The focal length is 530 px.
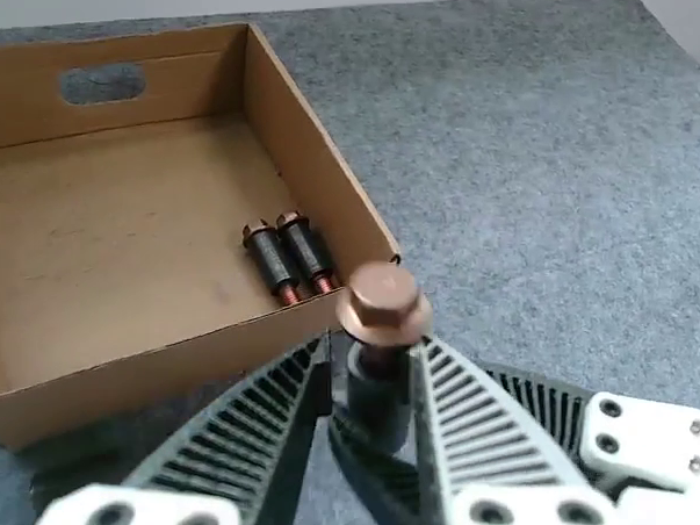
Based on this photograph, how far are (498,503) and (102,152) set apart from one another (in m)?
0.322

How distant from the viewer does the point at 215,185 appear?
33.2 centimetres

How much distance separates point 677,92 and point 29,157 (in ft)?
1.731

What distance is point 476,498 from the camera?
0.072 m

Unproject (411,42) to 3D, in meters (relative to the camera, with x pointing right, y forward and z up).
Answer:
(0.051, 0.435, 0.181)

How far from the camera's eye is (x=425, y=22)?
1.481 ft

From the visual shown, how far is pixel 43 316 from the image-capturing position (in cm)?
26.7

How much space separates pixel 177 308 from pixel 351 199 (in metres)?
0.111

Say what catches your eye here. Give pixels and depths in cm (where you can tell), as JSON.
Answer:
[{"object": "copper bolt", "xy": [385, 306], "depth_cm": 10.6}, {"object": "dark sleeve", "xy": [375, 396]}, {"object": "cardboard box", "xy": [324, 186], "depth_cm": 29.9}]

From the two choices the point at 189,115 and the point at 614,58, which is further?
the point at 614,58

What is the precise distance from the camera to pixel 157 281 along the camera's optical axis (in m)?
0.291

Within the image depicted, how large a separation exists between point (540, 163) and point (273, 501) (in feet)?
1.193

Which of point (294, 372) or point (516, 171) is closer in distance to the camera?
point (294, 372)

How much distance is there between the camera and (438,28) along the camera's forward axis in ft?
1.479

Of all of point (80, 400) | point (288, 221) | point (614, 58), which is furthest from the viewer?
point (614, 58)

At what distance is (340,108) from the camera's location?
37.8 centimetres

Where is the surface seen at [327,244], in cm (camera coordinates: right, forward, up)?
(-1.3, 31.4, 1.1)

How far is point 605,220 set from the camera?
1.252ft
